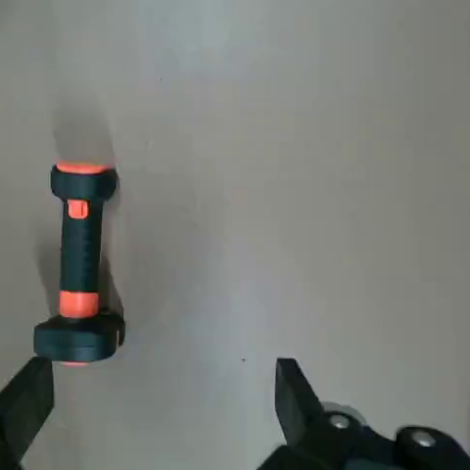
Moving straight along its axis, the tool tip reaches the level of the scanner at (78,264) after 155 millimetres.
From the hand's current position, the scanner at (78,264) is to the left.
